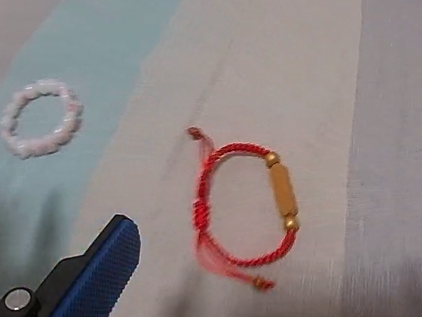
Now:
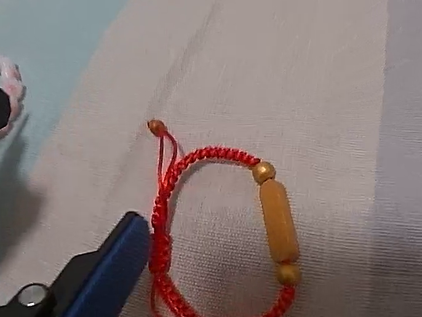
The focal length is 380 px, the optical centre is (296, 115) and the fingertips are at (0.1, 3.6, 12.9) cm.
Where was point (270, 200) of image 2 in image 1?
[277, 177]
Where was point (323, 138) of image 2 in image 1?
[314, 133]
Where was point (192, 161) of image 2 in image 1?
[222, 154]
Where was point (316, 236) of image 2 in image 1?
[309, 199]
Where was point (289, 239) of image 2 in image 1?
[291, 201]
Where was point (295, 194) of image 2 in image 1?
[294, 171]
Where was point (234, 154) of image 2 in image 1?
[252, 148]
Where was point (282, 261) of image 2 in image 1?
[286, 215]
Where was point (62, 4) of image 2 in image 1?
[105, 38]
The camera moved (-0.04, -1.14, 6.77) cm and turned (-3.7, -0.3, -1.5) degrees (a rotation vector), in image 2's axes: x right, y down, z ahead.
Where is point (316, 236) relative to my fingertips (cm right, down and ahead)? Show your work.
Same point in image 1: (309, 199)
Lens distortion: small
With the camera's turn undone = (309, 199) rotated by (3.7, 0.3, 1.5) degrees = (309, 174)
Parallax in y = 174 - 236 = -62 px
Pixels from centre = 174 - 115 = 59 px
Depth = (focal length * move down - pixels from centre * move ahead) / parallax = (380 * (-1.14) - 59 * 6.77) / (-62) = (-433.2 - 399.43) / (-62) = -832.63 / (-62) = 13.4 cm
Right of the camera = (x - centre x) * depth / focal length = (316 - 296) * 13.4 / 380 = 0.7 cm
Down from the camera = (y - centre y) * depth / focal length = (236 - 115) * 13.4 / 380 = 4.3 cm
From the fingertips = (right, down, depth) - fingertips = (0.7, 4.3, 13.4) - (0.1, 3.6, 12.9) = (0.6, 0.7, 0.5) cm
Is that point where the fingertips would close? yes
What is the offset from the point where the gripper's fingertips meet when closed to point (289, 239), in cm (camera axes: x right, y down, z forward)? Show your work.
Same point in image 1: (291, 201)
Lens distortion: small
With the camera's turn undone = (291, 201) rotated by (3.7, 0.3, 1.5) degrees = (291, 175)
Parallax in y = 175 - 239 = -64 px
Pixels from centre = 175 - 115 = 60 px
Depth = (focal length * move down - pixels from centre * move ahead) / parallax = (380 * (-1.14) - 60 * 6.77) / (-64) = (-433.2 - 406.2) / (-64) = -839.4 / (-64) = 13.1 cm
Right of the camera = (x - centre x) * depth / focal length = (289 - 296) * 13.1 / 380 = -0.2 cm
Down from the camera = (y - centre y) * depth / focal length = (239 - 115) * 13.1 / 380 = 4.3 cm
From the fingertips = (right, down, depth) - fingertips = (-0.2, 4.3, 13.1) - (0.1, 3.6, 12.9) = (-0.3, 0.7, 0.2) cm
Is that point where the fingertips would close? yes
